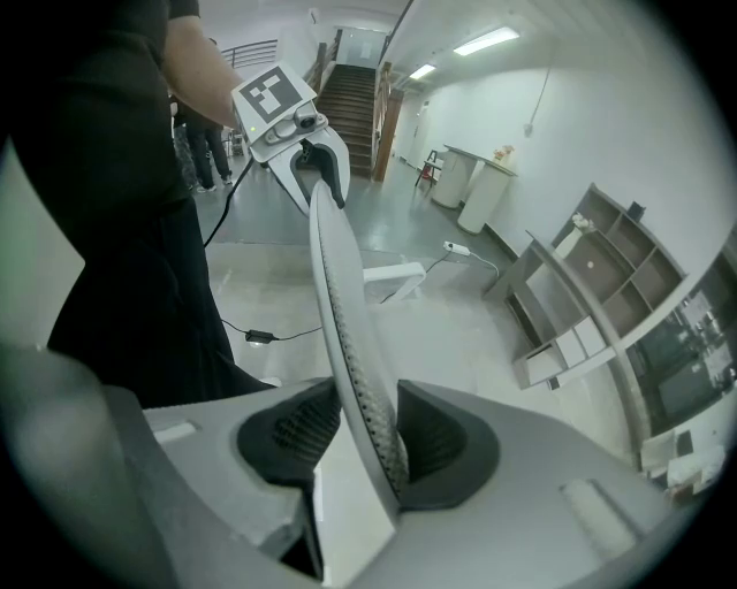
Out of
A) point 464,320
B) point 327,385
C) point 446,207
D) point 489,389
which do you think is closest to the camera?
point 327,385

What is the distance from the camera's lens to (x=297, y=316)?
1075mm

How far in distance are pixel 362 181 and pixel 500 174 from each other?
5.695ft

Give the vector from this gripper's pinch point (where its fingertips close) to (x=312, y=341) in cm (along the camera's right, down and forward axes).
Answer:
(-33.9, 22.7, 88.7)

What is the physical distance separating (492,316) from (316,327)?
147.2 cm

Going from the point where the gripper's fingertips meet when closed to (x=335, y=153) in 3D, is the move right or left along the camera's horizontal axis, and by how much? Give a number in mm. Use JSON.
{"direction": "left", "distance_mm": 42}

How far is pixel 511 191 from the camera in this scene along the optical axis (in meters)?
1.435

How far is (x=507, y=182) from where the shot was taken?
4.168 feet

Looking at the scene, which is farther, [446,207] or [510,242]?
[446,207]

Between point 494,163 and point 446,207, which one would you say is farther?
point 446,207

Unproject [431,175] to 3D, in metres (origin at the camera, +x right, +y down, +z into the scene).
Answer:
(1.223, -2.399, 2.976)

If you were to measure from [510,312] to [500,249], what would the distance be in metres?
0.715

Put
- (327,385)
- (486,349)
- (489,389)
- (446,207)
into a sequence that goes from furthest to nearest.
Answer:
(446,207) → (486,349) → (489,389) → (327,385)

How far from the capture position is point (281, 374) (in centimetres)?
83.5

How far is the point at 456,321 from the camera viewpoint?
1.264 m

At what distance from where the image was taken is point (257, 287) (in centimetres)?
115.8

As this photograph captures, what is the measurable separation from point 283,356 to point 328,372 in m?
0.276

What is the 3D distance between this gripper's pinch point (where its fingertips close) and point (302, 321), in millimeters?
1051

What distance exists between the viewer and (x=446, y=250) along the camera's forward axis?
4.380 ft

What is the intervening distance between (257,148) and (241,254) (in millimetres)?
1182

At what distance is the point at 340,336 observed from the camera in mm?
112

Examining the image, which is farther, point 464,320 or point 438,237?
point 438,237

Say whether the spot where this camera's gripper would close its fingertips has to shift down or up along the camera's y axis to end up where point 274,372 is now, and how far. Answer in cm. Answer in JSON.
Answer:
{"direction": "down", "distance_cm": 37.2}

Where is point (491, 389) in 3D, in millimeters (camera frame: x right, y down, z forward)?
(811, 638, 940)

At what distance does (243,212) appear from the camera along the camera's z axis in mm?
1239

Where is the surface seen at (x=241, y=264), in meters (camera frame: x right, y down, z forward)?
(-0.949, -0.226, 1.094)

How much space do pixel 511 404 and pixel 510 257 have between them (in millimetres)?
1430
